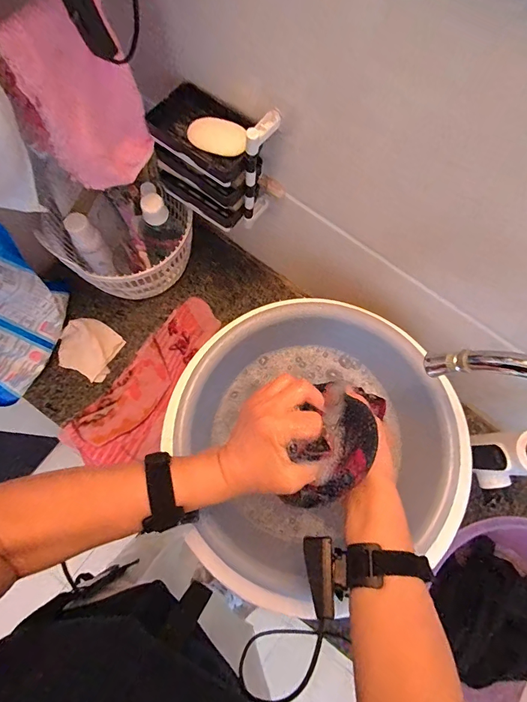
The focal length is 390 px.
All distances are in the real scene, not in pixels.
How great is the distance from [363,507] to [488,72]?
482 millimetres

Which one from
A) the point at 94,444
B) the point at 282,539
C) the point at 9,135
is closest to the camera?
the point at 9,135

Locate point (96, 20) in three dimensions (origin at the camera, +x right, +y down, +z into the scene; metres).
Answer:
(-0.135, -0.268, 0.320)

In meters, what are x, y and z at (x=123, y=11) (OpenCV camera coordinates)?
(-0.140, -0.339, 0.393)

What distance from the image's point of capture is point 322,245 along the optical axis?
718 millimetres

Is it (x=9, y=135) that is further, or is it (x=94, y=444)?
(x=94, y=444)

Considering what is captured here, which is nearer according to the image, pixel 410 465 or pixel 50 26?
pixel 50 26

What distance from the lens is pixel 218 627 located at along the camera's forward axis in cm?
80.4

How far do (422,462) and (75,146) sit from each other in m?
0.57

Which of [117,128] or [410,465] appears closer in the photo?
[117,128]

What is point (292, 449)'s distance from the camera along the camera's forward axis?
13.28 inches

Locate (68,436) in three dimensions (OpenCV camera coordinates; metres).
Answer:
(-0.316, 0.138, 0.637)

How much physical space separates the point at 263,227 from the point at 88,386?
0.42 metres

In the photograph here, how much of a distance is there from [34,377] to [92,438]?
0.456 ft

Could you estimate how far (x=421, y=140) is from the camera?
484mm

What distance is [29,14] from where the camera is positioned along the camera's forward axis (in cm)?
31.6

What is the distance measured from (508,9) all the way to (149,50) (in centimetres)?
37.0

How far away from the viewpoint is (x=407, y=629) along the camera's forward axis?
0.31 metres

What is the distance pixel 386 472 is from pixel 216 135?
432mm

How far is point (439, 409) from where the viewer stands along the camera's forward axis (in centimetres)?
52.6

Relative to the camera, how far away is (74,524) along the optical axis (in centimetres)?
30.4

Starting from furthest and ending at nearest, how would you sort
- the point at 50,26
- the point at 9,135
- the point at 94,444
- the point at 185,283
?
the point at 185,283 > the point at 94,444 > the point at 9,135 > the point at 50,26

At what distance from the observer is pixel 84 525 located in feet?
1.01
